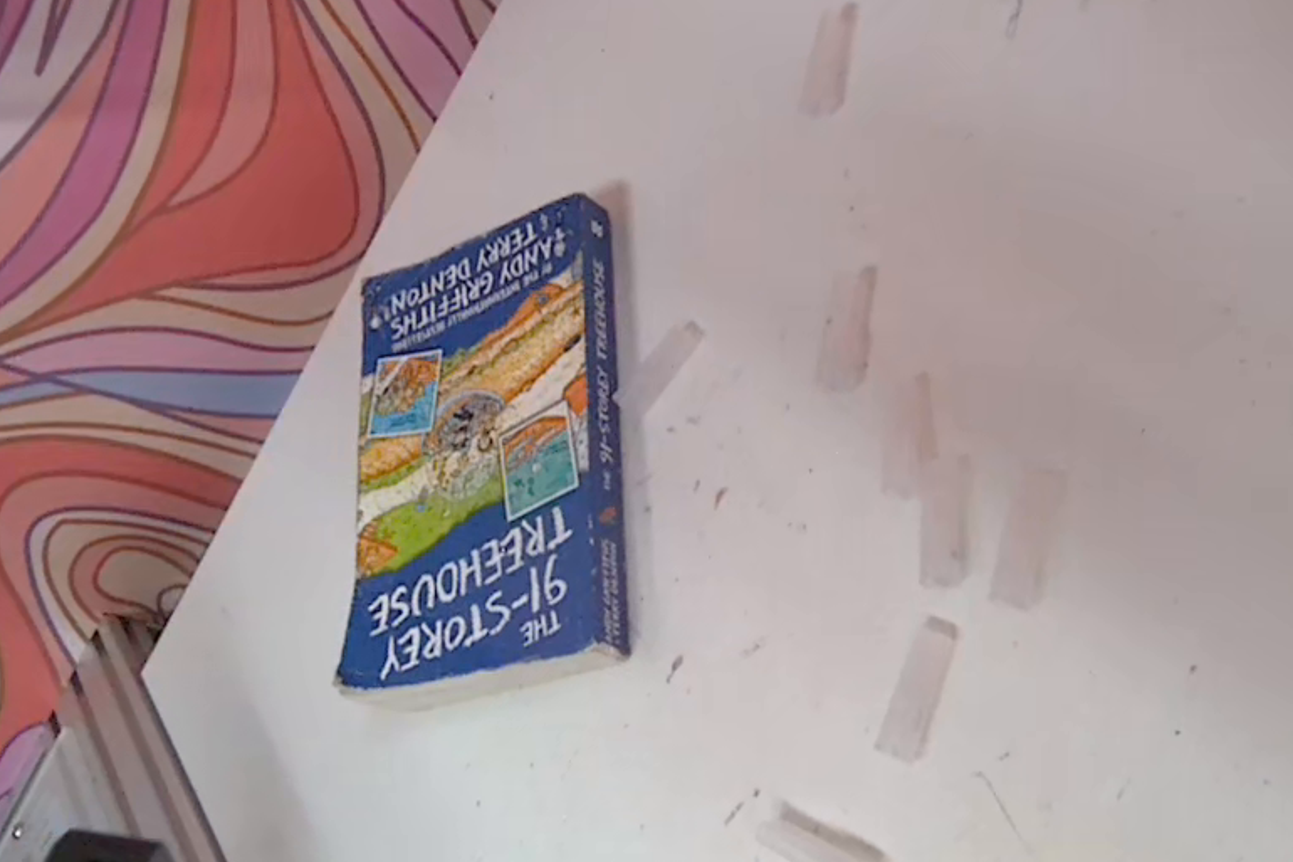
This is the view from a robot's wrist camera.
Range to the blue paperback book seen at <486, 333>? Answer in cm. 52.2
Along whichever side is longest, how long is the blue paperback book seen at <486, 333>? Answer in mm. 200
